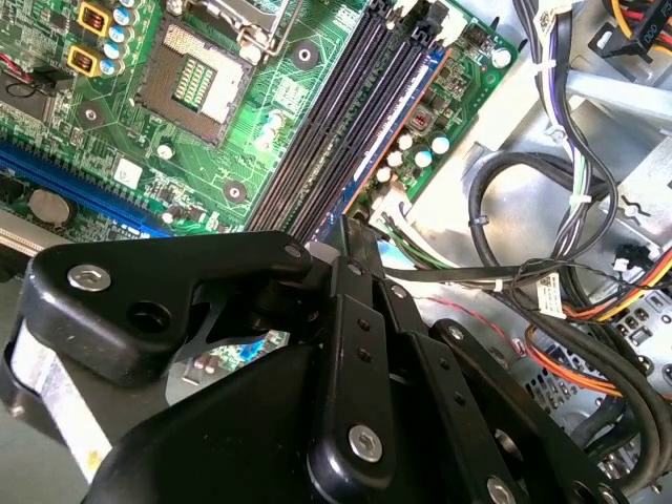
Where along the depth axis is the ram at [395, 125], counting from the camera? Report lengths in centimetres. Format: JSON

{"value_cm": 16.9}

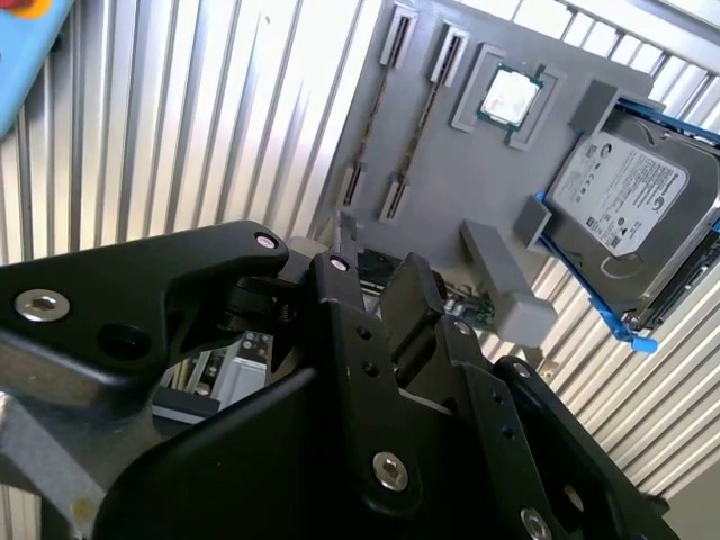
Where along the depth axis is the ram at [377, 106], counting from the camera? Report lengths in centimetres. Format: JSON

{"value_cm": 31.7}

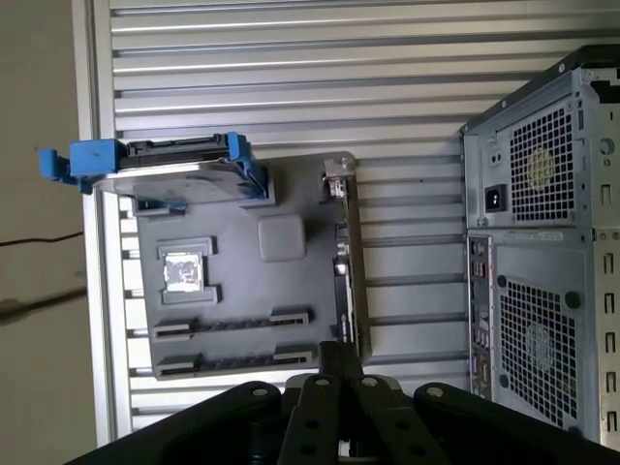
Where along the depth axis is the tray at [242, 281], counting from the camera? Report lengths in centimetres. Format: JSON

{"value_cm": 36.9}

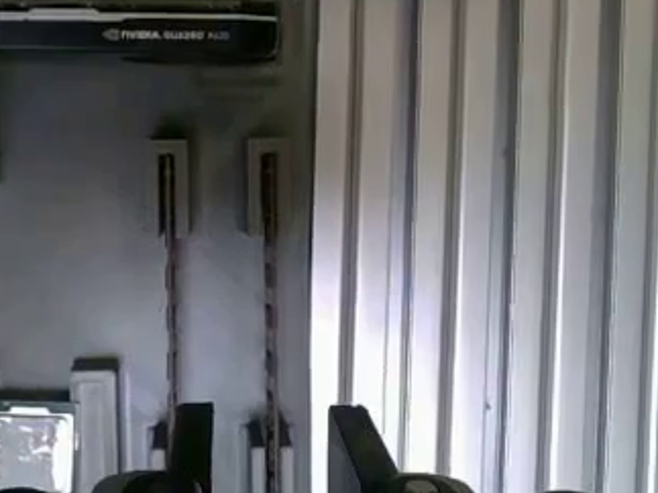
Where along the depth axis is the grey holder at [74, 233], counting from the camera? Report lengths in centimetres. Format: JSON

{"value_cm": 29.4}

